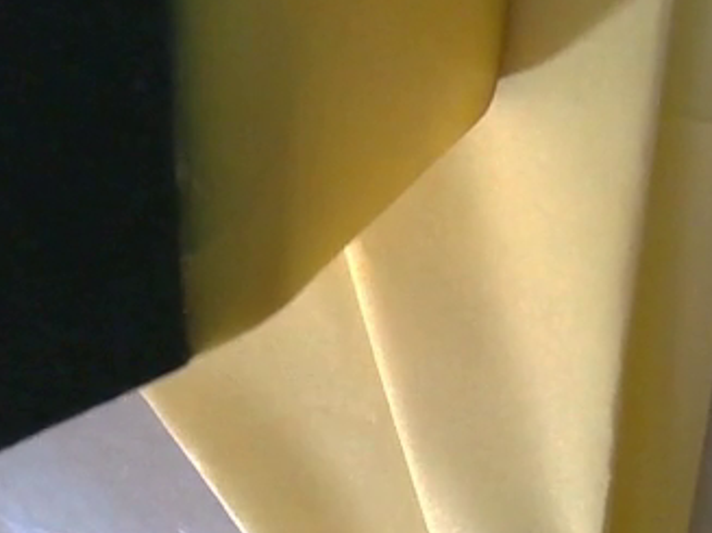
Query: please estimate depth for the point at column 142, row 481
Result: 11.7 centimeters
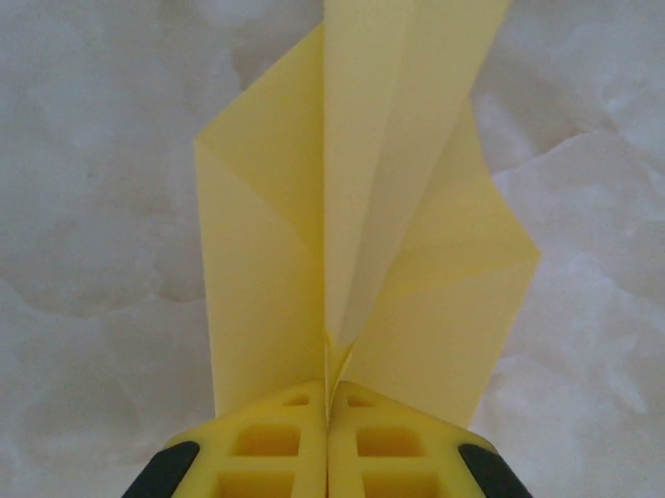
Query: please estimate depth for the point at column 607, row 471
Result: 12.9 centimeters
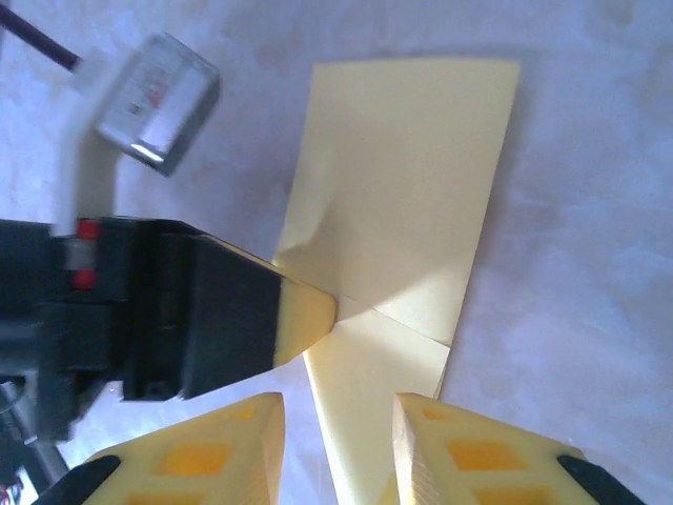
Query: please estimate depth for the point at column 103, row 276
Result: 11.7 centimeters
